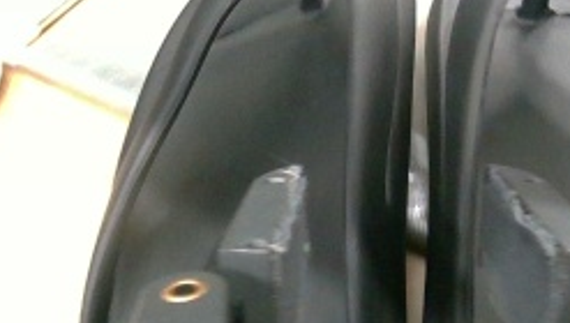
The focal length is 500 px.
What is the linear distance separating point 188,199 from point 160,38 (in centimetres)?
14.2

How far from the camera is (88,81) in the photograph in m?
0.28

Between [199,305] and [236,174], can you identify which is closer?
[199,305]

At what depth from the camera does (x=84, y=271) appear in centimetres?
21.4

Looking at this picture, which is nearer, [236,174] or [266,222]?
[266,222]

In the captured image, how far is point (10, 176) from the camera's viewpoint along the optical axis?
10.22 inches

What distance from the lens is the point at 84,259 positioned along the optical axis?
0.22 meters

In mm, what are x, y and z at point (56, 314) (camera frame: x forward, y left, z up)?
(205, 87, -60)

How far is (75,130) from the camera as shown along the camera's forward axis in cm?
26.8

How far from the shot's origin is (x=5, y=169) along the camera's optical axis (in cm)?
26.3

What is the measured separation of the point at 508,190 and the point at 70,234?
19.5cm

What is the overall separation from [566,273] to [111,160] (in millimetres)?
218

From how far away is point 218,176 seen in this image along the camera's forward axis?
0.18 metres

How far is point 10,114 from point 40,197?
0.226ft

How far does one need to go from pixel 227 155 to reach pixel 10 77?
7.55 inches

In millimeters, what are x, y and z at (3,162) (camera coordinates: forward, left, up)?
(267, 137, -1)

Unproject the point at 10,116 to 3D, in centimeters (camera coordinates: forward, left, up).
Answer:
(28.8, 14.4, 2.3)

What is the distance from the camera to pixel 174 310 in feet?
0.22

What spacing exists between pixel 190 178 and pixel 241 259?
0.364ft

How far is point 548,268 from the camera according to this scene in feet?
0.22
